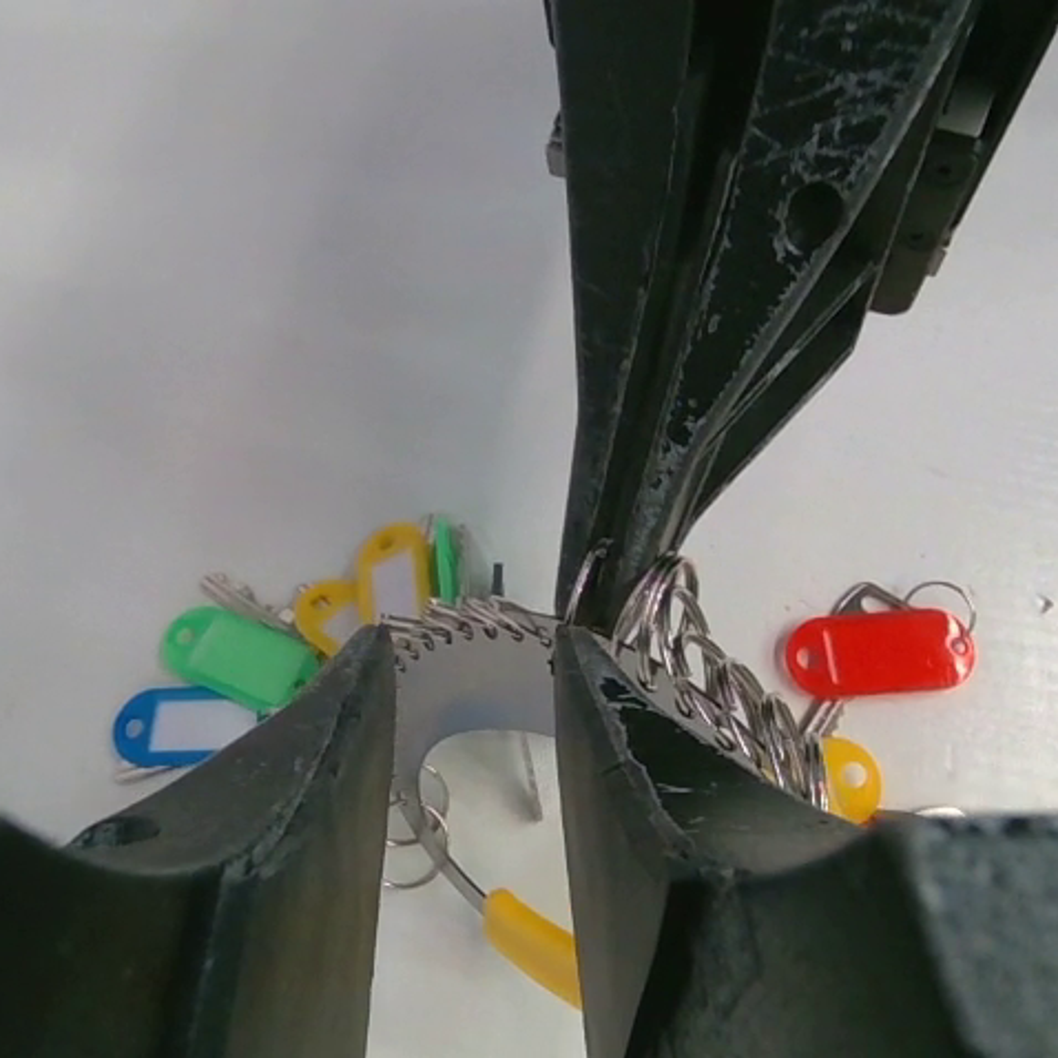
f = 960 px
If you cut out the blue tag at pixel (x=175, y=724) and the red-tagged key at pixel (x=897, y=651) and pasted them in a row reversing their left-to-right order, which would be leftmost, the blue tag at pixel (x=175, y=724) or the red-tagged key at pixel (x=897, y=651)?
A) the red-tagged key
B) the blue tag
A
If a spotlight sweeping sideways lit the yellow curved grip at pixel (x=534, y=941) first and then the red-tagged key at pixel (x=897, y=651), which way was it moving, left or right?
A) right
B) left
A
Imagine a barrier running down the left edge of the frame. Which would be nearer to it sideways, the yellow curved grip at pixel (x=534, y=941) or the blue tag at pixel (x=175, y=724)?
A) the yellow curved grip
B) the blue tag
B
